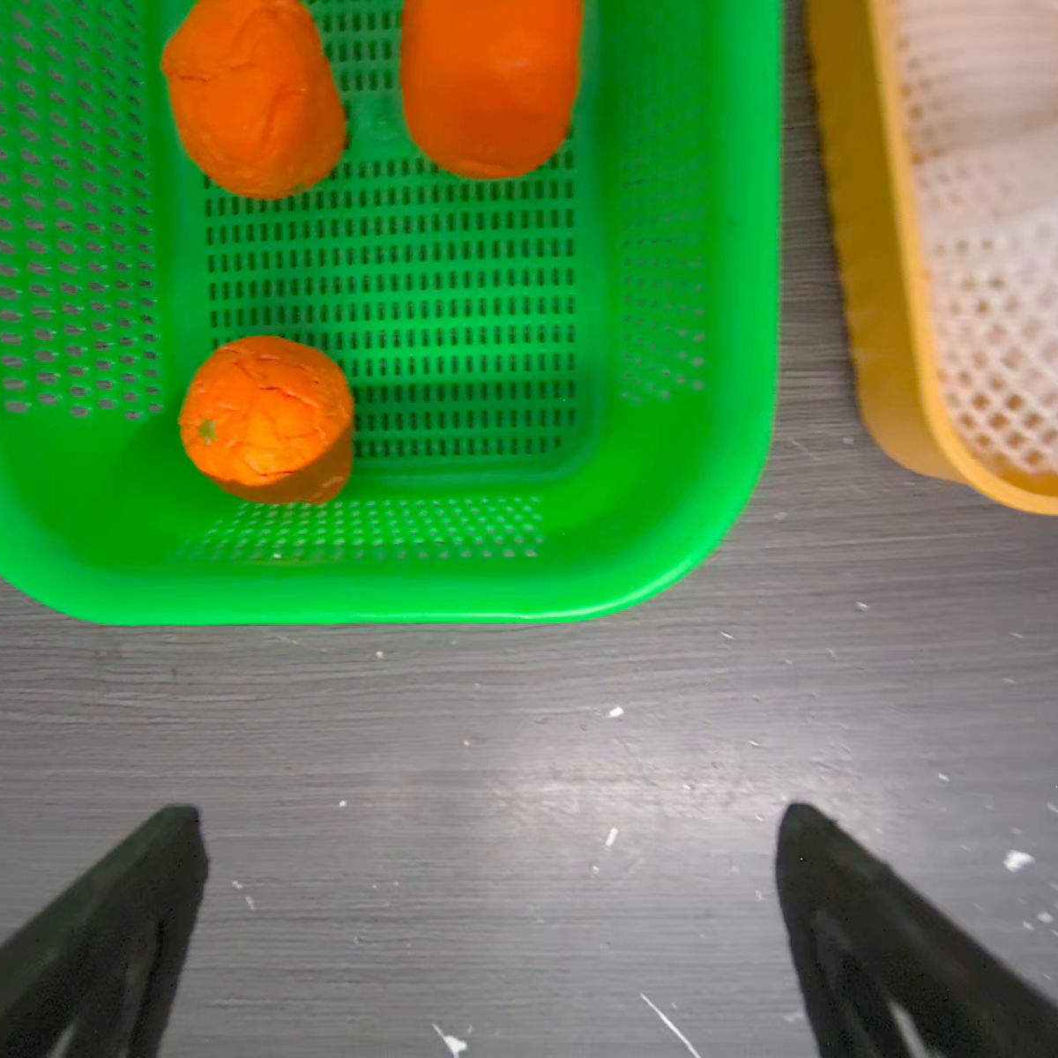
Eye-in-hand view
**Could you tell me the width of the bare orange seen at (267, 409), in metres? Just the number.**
0.064

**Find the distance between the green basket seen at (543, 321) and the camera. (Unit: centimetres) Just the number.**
26.4

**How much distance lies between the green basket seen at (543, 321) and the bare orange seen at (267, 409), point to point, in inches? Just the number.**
4.9

